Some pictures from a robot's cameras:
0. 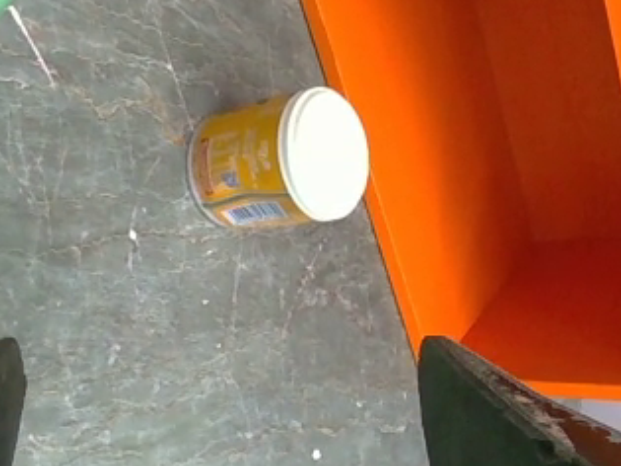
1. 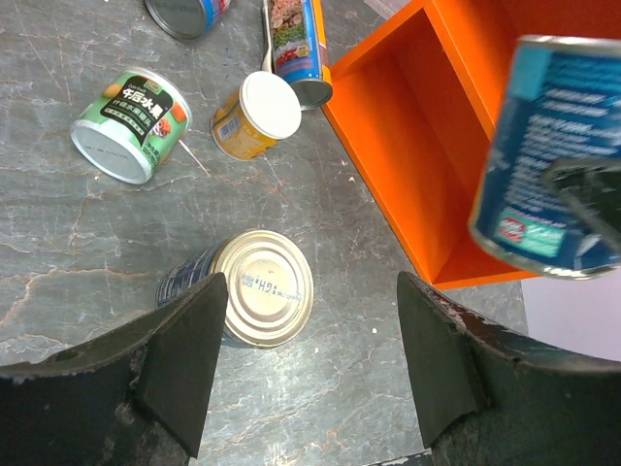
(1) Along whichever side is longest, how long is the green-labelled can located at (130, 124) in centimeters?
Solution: 9.4
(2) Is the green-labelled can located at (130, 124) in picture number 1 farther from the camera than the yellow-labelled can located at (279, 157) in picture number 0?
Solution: No
